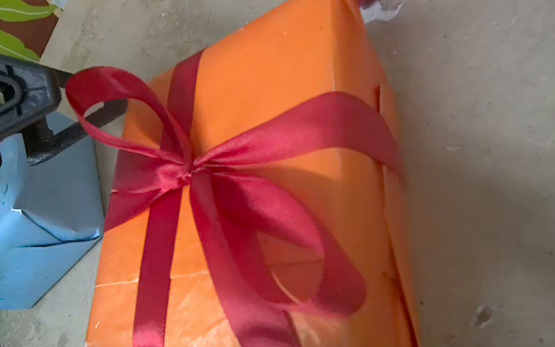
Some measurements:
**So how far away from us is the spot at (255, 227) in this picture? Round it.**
about 13 cm

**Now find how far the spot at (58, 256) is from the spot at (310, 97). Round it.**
about 29 cm

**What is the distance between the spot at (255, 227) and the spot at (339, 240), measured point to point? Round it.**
about 3 cm

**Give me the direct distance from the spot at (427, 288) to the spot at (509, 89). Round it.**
about 9 cm

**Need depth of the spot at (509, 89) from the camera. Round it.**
about 17 cm

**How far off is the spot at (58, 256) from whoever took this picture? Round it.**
about 32 cm

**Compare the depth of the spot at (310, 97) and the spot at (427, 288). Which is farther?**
the spot at (427, 288)

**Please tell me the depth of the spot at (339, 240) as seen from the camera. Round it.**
about 11 cm

